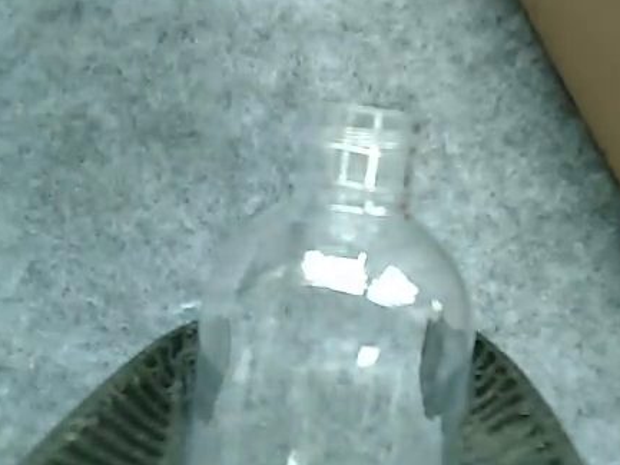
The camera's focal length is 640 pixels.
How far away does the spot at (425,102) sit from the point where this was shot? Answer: 0.154 m.
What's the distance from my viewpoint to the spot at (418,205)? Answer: 0.149 m.
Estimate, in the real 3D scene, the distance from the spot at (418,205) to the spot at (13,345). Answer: 0.095 m.
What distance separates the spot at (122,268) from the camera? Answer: 0.145 m.
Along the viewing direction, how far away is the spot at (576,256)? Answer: 0.147 m.
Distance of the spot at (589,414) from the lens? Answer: 0.140 m.
